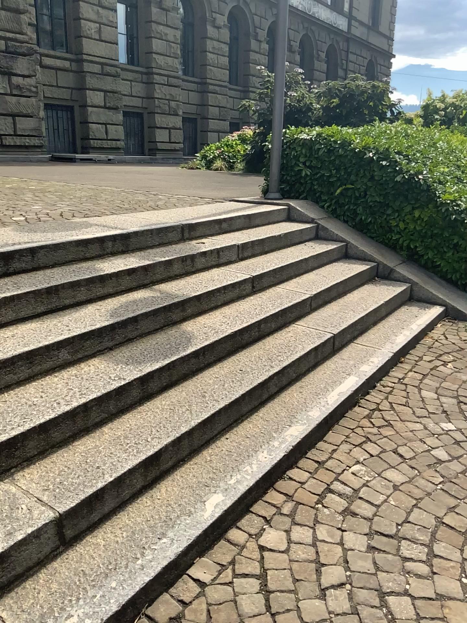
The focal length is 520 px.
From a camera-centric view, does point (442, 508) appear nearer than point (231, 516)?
No

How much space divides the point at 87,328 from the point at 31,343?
0.96ft

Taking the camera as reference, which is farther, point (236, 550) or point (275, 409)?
point (275, 409)

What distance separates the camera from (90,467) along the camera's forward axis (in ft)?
6.38

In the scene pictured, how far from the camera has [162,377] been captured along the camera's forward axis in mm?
2484

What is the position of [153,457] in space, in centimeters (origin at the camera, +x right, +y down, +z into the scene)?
(-31, 59, 201)

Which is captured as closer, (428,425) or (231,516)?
(231,516)

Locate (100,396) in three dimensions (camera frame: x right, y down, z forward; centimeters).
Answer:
(-56, 39, 219)

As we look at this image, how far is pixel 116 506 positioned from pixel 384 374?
2.02 m

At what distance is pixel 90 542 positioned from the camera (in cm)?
177

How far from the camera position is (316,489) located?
2.23 m

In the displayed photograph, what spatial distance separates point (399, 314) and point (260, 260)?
46.5 inches

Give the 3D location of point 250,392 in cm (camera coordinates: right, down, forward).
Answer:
(9, 43, 258)

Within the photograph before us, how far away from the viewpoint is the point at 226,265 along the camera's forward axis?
374 cm

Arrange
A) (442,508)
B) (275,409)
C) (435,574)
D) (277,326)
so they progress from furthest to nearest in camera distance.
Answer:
(277,326)
(275,409)
(442,508)
(435,574)

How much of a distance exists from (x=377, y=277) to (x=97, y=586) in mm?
3529

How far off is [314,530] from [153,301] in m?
1.51

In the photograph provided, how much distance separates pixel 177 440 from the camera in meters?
2.12

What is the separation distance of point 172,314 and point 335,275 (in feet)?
5.38

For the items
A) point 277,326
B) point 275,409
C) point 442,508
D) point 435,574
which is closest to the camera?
point 435,574

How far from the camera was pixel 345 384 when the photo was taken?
3.01 metres

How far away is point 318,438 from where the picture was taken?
258 cm

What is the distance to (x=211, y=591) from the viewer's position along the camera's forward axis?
5.63 ft
